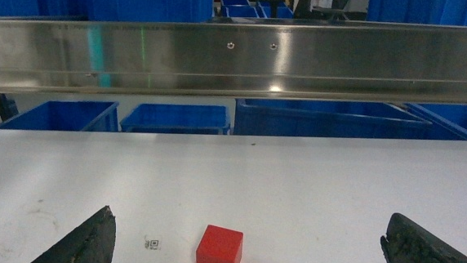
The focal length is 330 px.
How far does the TCP still need to travel forward to reach the level of the magnetic block near (220, 254)? (in cm) Answer: Around 12.4 centimetres.
is the gripper right of the magnetic block near (220, 254) Answer: Yes.
Before approaching the small printed marker near (150, 243), how far must I move horizontally and vertically to be lined up? (in cm) Answer: Left 8.3 centimetres; down 18.7 centimetres.
distance from camera to the small printed marker near (150, 243)? (in cm) Answer: Around 33.8 centimetres.
